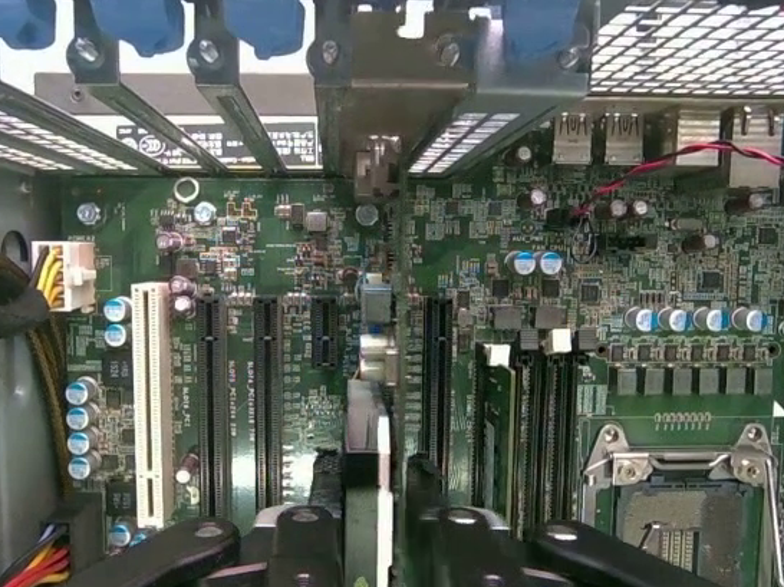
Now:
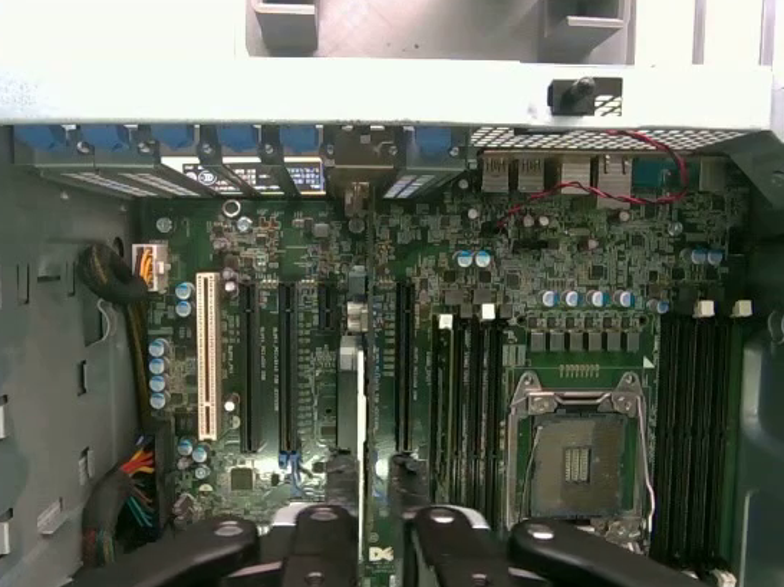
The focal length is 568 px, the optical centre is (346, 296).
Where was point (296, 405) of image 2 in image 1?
[280, 472]
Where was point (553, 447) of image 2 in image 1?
[645, 529]
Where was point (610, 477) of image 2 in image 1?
[726, 571]
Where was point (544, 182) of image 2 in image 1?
[644, 151]
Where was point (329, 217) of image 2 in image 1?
[328, 202]
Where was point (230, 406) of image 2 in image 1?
[184, 476]
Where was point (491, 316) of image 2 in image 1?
[566, 347]
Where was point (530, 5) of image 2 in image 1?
out of view
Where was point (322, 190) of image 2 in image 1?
[317, 163]
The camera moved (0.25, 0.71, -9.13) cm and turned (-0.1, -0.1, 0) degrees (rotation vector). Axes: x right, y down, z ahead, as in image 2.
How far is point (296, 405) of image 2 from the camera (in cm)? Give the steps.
Same point in image 1: (280, 472)
Lens distortion: small
Corrected for the turn = (280, 472) rotated by (0.1, 0.1, 0) degrees = (281, 471)
Shift in y = 471 − 405 = 66 px
Pixels from centre = 471 − 296 = 175 px
Depth = (focal length × move down − pixels from centre × move ahead) / shift = (568 × 0.71 − 175 × (-9.13)) / 66 = (403.28 − (-1597.75)) / 66 = 2001.03 / 66 = 30.3 cm
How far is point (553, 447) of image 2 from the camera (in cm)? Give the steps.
Same point in image 1: (645, 529)
Lens distortion: small
Corrected for the turn = (645, 529) rotated by (0.1, 0.1, 0) degrees = (646, 528)
Shift in x = 646 − 553 = 93 px
Pixels from centre = 646 − 346 = 300 px
Depth = (focal length × move right − pixels from centre × move ahead) / shift = (568 × 0.25 − 300 × (-9.13)) / 93 = (142 − (-2739)) / 93 = 2881 / 93 = 31.0 cm
